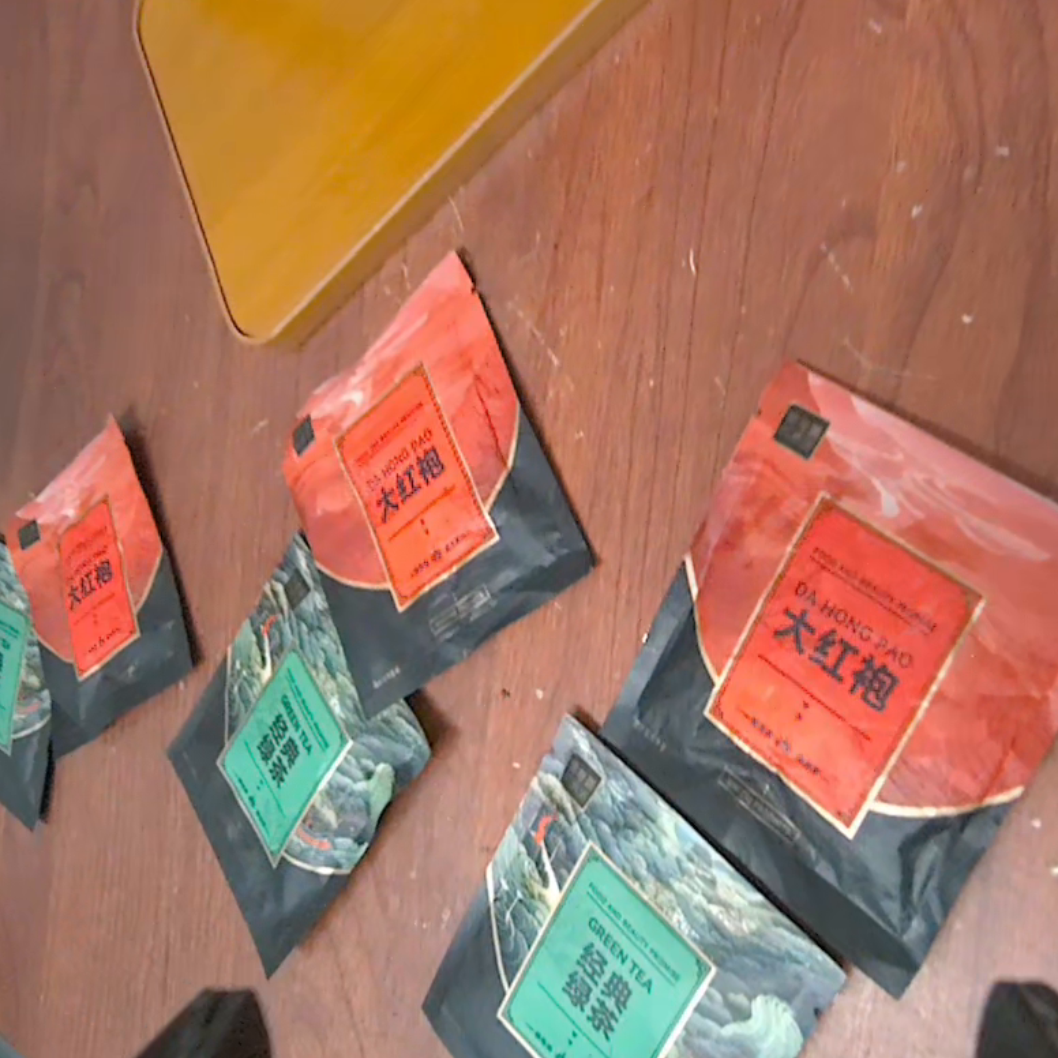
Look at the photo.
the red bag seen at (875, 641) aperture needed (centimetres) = 7.9
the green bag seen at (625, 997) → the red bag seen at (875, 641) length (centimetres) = 9.7
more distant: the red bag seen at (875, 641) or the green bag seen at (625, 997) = green bag
